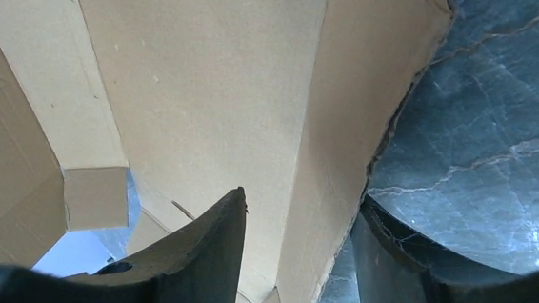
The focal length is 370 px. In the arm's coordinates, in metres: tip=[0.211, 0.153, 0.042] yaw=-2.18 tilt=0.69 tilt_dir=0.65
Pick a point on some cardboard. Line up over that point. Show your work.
Cardboard: at (41, 30)
Going straight down, the gripper lands at: (330, 167)
Gap right in the image ≈ -0.212 m
Gap up in the image ≈ 0.018 m
Image right, in the arm's axes = (cos(yaw), sin(yaw)) = (cos(-2.18), sin(-2.18)) = (-0.572, -0.820)
Image up, in the arm's axes = (-sin(yaw), cos(yaw)) = (0.820, -0.572)
Move = gap right × image right + gap up × image up = -0.212 × (-0.572, -0.820) + 0.018 × (0.820, -0.572) = (0.136, 0.164) m
Target = tip + move = (0.211, 0.153) + (0.136, 0.164) = (0.347, 0.317) m
Distance to move = √(0.136² + 0.164²) = 0.213 m
Already lined up (within 0.02 m)? 0.213 ≥ 0.02, so no
